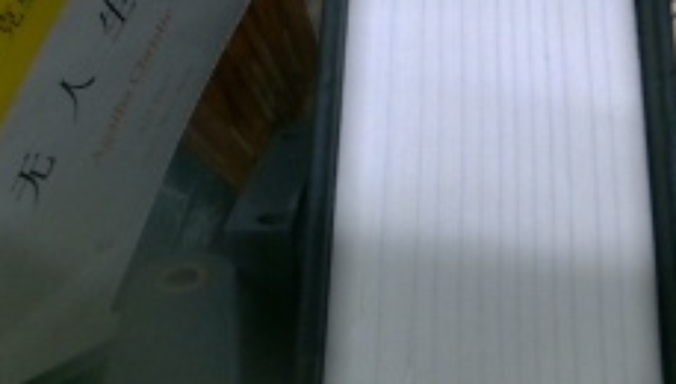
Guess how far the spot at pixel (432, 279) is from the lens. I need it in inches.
That's 2.8 in.
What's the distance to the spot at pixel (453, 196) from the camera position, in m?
The spot at pixel (453, 196) sits about 0.073 m away.
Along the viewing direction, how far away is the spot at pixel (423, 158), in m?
Depth: 0.074 m.
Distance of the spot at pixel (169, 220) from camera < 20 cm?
yep
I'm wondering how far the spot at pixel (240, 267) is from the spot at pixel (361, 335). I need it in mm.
Looks like 16 mm.
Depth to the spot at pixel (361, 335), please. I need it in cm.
Roughly 7.2 cm from the viewpoint.
